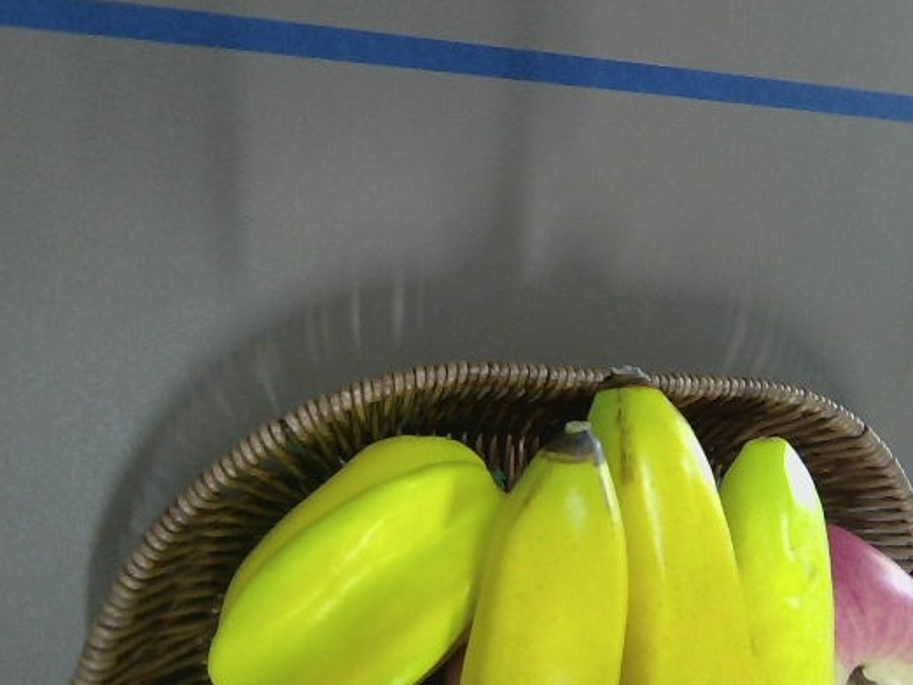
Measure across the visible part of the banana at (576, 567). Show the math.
Actual span ≈ 3.5 cm
Endpoints: (488, 556), (626, 574)
Span in pixels = √((626 - 488)² + (574 - 556)²) = 139 px
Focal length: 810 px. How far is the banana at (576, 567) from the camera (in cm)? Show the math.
Distance = focal length · actual span / span in pixels = 810 · 3.5 / 139 = 20.4 cm
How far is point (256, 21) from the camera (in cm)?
24.5
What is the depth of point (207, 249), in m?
0.25
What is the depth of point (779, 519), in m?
0.23
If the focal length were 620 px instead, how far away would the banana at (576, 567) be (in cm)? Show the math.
Distance = focal length · actual span / span in pixels = 620 · 3.5 / 139 = 15.6 cm
